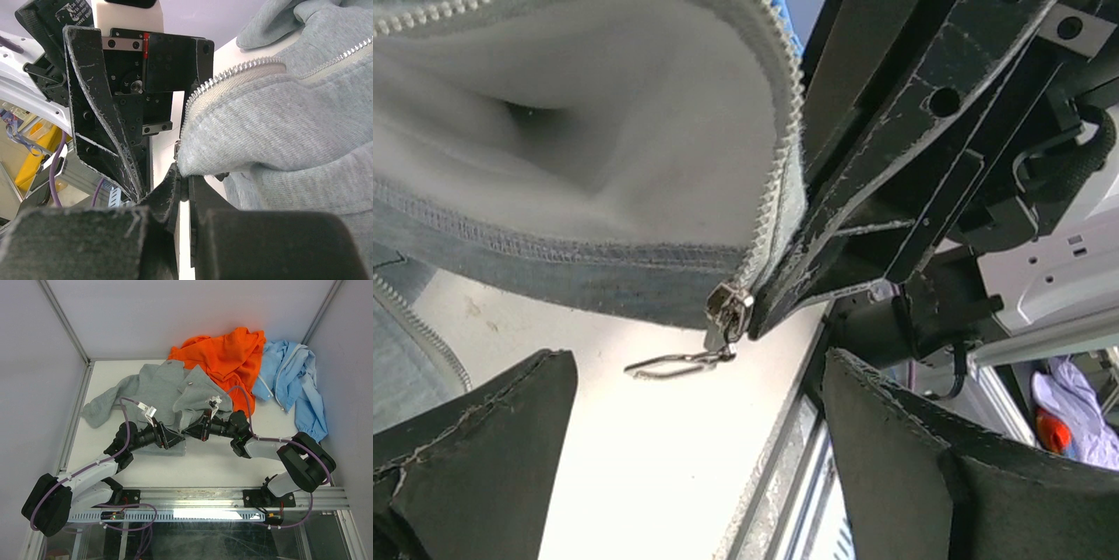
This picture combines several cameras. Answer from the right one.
Q1. gripper axis vs the metal slider seen at <730, 307>: inside 5 centimeters? Reply YES or NO.
A1. YES

